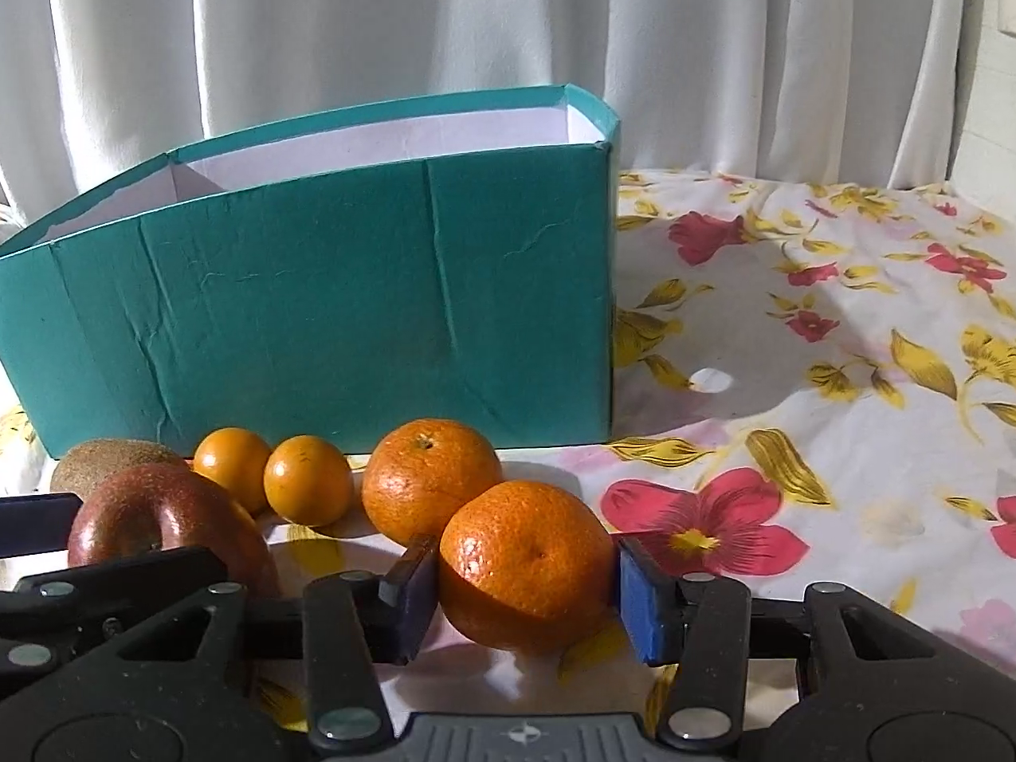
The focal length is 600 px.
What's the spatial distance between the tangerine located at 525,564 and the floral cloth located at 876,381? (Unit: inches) 8.2 inches
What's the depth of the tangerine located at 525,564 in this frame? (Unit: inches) 4.8 inches
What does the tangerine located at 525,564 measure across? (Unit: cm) 3.9 centimetres
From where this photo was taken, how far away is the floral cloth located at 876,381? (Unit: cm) 24.3 centimetres
